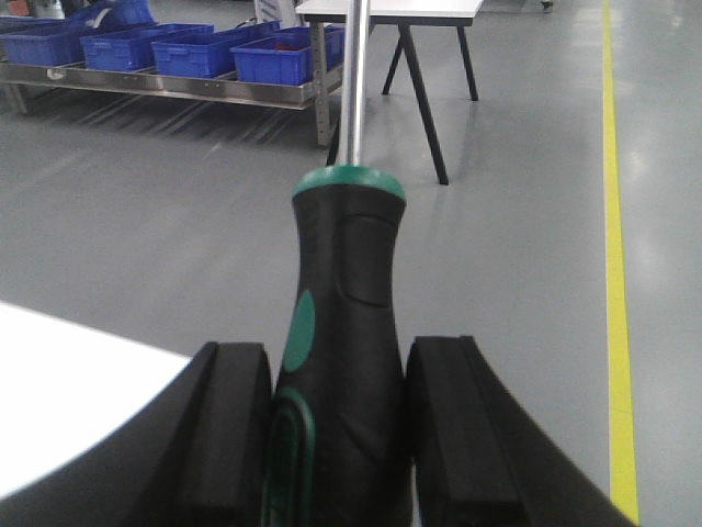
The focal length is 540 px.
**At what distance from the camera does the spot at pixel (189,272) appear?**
192.2 cm

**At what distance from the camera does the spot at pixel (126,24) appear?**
331.2 cm

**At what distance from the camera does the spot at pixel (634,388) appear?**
145.7 cm

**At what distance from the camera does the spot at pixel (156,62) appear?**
265.8 cm

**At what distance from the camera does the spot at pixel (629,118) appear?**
289.6 cm

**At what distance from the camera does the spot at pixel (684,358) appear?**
153.5 cm

